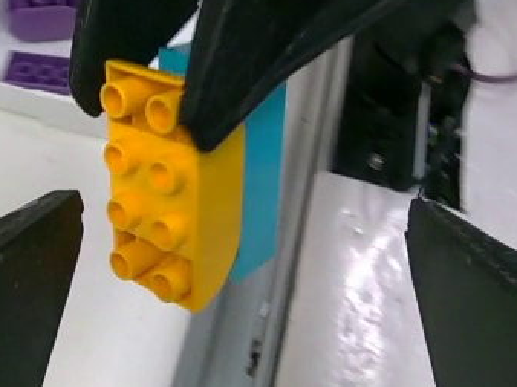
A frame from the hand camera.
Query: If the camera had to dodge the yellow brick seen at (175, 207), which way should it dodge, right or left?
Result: right
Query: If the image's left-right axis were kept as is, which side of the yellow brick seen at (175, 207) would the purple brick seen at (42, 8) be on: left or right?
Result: left
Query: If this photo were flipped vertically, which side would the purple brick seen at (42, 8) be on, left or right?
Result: left
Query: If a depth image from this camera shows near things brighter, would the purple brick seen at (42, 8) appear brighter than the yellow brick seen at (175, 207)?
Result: no
